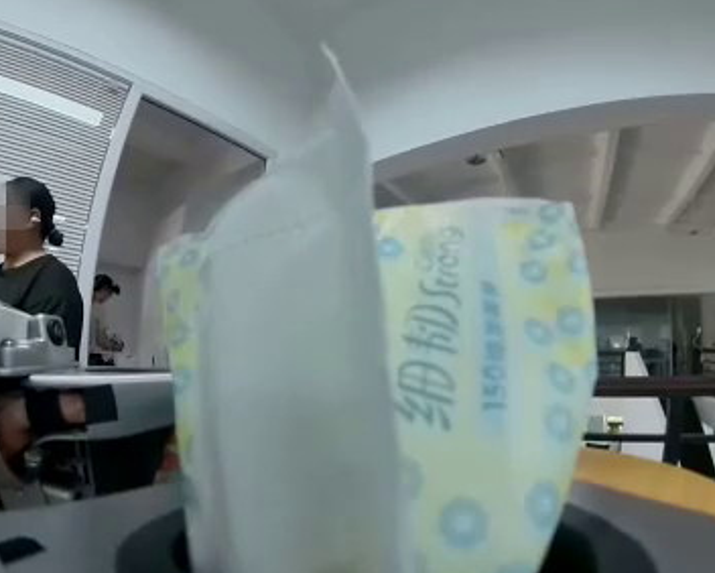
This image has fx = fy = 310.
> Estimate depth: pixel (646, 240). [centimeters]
About 405.7 centimeters
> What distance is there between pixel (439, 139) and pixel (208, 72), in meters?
About 1.392 meters
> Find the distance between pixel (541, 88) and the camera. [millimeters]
About 1084 millimeters
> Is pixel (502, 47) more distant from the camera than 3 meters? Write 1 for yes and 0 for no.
0
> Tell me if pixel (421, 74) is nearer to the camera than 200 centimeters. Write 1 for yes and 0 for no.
1
